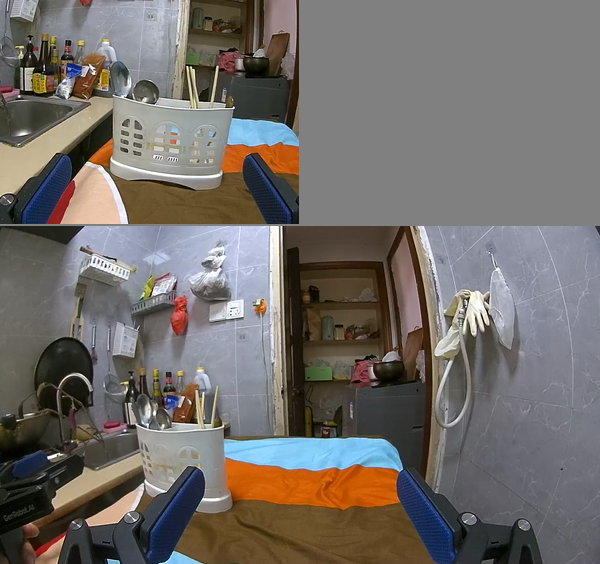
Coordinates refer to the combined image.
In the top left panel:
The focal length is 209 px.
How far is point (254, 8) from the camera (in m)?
1.950
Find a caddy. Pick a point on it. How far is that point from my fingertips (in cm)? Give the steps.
Where the fingertips would meet: pixel (154, 150), depth ≈ 13.1 cm
Caddy: pixel (172, 138), depth ≈ 28.9 cm
Forward = object depth - fingertip depth = 28.9 - 13.1 = 15.8 cm
Right of the fingertips ≈ 2.5 cm
Down from the fingertips ≈ 2.5 cm
Distance = sqrt(forward^2 + right^2 + down^2) = sqrt(15.8^2 + 2.5^2 + 2.5^2) = 16.2 cm
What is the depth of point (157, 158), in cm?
29.7
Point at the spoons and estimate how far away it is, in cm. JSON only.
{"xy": [121, 79], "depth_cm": 31.8}
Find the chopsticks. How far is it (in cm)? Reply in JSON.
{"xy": [192, 87], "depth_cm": 34.6}
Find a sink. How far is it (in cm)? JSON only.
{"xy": [31, 114], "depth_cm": 73.0}
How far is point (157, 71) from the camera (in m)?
0.955
